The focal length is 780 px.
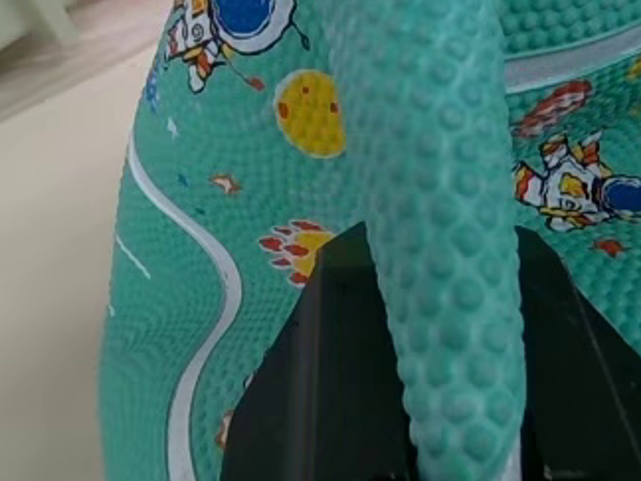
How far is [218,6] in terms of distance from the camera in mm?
114

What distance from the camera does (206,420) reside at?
11.7cm

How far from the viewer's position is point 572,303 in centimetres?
7.2

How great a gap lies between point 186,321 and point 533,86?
0.233 feet

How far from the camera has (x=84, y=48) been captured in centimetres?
38.4

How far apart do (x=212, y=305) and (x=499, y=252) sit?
78mm

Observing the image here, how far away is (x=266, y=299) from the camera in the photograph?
4.90 inches

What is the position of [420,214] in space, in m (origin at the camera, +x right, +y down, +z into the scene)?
(0.008, -0.002, 0.061)

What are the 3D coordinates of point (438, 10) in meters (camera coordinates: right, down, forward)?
(0.010, -0.019, 0.062)

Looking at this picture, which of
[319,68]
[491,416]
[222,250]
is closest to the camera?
[491,416]

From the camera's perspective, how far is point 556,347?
0.067m

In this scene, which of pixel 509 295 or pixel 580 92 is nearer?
pixel 509 295

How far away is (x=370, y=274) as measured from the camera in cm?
7.2

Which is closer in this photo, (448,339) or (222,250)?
(448,339)

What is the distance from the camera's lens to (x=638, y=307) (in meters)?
0.108

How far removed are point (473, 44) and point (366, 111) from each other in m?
0.010

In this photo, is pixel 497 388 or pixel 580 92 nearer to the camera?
pixel 497 388

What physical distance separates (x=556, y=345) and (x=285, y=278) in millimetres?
62

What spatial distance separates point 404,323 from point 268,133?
2.34 inches

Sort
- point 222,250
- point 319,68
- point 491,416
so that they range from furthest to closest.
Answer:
point 222,250 > point 319,68 > point 491,416

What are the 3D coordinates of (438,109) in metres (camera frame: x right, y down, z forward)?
(0.009, -0.010, 0.060)

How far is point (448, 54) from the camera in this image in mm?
61

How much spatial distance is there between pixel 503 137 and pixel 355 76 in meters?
0.013
